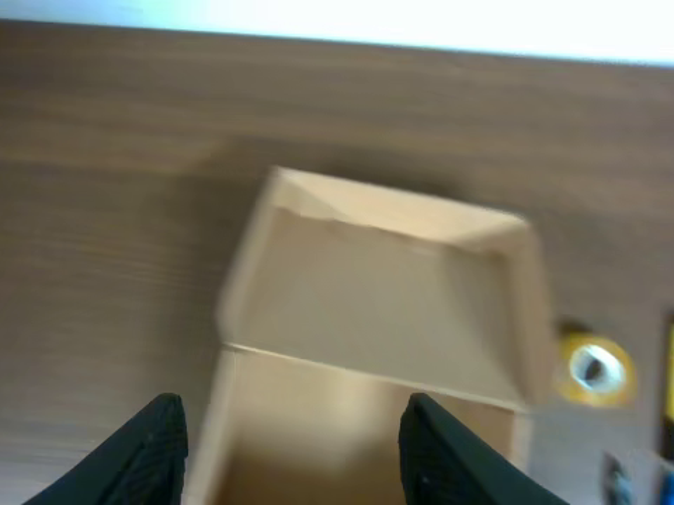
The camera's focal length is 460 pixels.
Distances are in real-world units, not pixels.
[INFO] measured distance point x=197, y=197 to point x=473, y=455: 15.1 inches
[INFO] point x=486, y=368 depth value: 12.1 inches
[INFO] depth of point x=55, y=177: 16.2 inches
